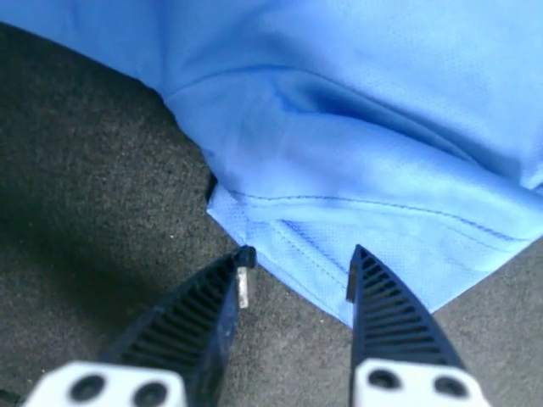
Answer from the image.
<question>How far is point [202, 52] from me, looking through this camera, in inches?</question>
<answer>The camera is 5.5 inches from point [202, 52].</answer>
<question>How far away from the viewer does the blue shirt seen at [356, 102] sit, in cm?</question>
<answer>About 14.6 centimeters from the camera.</answer>
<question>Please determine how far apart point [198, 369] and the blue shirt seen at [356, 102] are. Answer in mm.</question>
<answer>Straight line: 108 millimeters.</answer>
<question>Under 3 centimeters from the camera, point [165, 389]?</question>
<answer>no</answer>
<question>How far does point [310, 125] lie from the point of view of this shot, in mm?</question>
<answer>Estimated at 138 millimeters.</answer>
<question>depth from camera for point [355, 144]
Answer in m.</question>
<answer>0.138 meters from the camera.</answer>
